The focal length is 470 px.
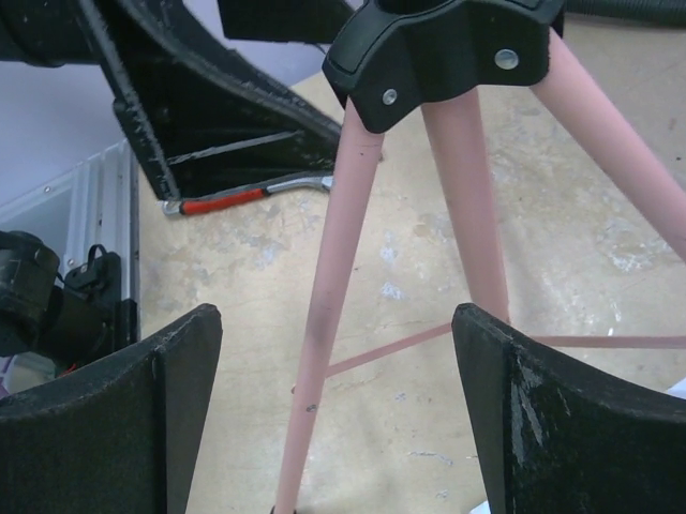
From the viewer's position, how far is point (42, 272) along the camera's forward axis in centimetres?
38.3

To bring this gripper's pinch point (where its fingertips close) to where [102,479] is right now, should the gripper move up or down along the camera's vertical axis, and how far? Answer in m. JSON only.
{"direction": "down", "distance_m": 0.019}

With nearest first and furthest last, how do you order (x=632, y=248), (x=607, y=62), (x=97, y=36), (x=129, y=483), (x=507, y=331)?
(x=129, y=483) < (x=507, y=331) < (x=97, y=36) < (x=632, y=248) < (x=607, y=62)

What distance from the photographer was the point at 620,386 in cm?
8.2

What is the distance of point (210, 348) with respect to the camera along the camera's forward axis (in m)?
0.14

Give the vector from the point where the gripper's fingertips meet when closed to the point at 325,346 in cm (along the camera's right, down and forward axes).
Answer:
(-0.5, 1.9, 4.1)

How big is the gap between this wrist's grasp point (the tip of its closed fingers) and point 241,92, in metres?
0.08

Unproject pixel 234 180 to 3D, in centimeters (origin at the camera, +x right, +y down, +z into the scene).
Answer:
(-4.5, -3.1, 19.2)

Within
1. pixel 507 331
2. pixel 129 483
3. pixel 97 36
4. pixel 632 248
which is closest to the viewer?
pixel 129 483

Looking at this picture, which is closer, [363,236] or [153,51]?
[153,51]

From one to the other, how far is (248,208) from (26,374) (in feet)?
0.94

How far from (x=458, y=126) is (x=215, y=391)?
329 mm

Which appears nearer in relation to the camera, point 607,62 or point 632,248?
point 632,248

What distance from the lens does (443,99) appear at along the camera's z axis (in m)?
0.13

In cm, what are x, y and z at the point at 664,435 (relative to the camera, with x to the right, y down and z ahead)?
(3.7, 2.1, 5.3)

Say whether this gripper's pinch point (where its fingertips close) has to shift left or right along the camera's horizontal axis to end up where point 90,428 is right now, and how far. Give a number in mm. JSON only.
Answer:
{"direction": "left", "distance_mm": 38}

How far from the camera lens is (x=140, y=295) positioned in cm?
48.6

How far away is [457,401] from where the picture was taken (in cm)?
32.6

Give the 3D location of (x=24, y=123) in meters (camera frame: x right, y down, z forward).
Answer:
(-0.401, -0.168, 0.581)

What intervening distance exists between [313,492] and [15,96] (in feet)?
1.85

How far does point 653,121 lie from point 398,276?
247 millimetres

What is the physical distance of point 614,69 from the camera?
0.42 metres

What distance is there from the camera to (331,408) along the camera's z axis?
0.35m

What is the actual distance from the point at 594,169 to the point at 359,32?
0.33 m

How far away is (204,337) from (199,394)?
15 mm

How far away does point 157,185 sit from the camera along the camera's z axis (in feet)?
0.59

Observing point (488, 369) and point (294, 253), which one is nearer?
point (488, 369)
